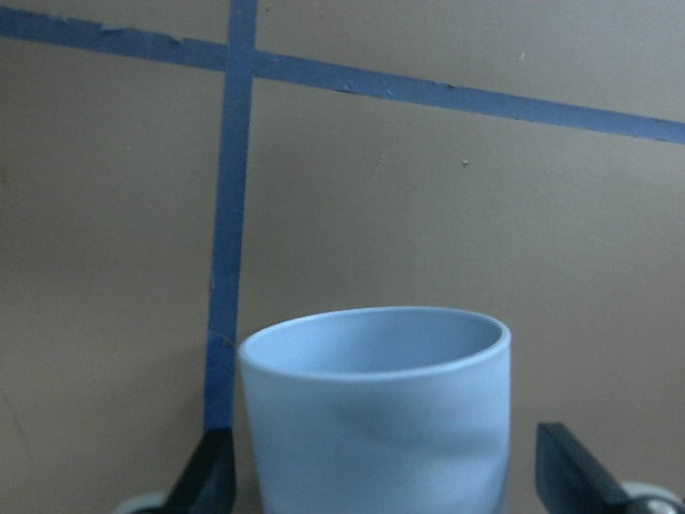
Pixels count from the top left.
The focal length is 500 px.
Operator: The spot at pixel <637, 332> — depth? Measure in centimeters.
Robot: 22.3
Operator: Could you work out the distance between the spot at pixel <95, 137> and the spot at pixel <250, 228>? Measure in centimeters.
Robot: 5.8
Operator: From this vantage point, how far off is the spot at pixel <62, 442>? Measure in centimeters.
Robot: 15.9
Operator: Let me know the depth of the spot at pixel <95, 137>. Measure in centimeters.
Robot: 16.4
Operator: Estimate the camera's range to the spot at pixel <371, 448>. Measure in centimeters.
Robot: 13.7
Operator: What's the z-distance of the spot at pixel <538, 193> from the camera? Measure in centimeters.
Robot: 21.1
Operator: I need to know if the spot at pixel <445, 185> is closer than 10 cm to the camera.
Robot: No.
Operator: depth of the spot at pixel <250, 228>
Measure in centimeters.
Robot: 17.7
